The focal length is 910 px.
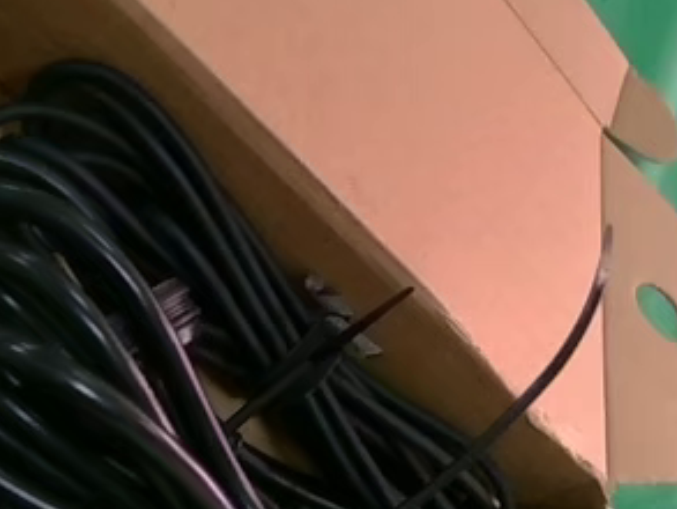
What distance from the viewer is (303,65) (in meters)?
0.238

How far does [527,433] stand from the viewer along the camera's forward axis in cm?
27.3

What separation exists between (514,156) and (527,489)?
110 mm

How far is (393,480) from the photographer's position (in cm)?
26.6

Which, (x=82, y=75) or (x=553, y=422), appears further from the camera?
(x=553, y=422)

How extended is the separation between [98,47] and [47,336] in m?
0.071

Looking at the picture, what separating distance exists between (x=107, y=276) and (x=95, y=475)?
0.134ft

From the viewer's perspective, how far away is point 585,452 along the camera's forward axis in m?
0.282

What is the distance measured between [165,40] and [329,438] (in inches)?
4.55

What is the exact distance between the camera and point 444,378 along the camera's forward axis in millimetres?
260

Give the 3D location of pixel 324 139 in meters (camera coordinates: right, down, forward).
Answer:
(-0.004, -0.030, 0.233)

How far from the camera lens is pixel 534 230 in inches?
11.94

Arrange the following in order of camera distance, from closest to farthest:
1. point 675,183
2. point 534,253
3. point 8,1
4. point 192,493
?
point 192,493 → point 8,1 → point 534,253 → point 675,183

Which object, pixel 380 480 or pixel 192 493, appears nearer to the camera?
pixel 192 493

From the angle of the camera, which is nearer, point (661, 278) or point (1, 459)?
point (1, 459)

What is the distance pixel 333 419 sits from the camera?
24.8 centimetres

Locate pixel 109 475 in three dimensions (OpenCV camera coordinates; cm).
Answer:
(-4.7, 4.5, 18.5)

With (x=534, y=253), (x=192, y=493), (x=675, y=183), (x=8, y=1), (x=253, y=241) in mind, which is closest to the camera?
(x=192, y=493)

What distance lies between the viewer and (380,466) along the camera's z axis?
26.3cm

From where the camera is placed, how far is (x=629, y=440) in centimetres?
30.4

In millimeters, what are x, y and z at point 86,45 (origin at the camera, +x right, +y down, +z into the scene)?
(-59, -49, 206)

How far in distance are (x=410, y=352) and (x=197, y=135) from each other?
0.086 meters
